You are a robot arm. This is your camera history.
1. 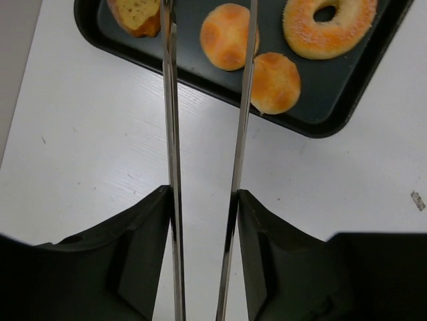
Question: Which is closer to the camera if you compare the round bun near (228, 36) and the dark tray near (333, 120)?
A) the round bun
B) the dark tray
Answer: A

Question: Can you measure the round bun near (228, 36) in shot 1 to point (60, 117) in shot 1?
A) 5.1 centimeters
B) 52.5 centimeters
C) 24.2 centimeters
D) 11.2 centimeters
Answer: C

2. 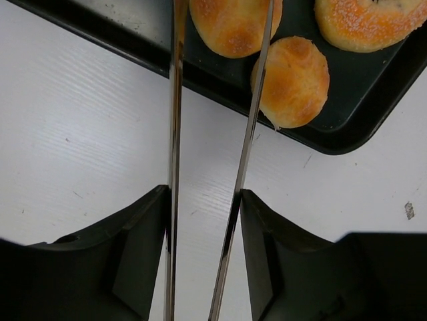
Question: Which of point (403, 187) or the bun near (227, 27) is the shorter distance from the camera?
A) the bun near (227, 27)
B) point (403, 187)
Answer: A

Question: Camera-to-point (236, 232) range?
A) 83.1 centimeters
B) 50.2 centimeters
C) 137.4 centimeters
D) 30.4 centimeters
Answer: D

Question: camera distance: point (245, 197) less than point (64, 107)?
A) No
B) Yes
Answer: B

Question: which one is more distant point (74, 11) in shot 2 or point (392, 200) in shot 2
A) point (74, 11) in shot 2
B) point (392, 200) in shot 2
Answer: B

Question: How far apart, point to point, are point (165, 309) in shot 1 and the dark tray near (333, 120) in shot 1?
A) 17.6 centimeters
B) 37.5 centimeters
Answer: B

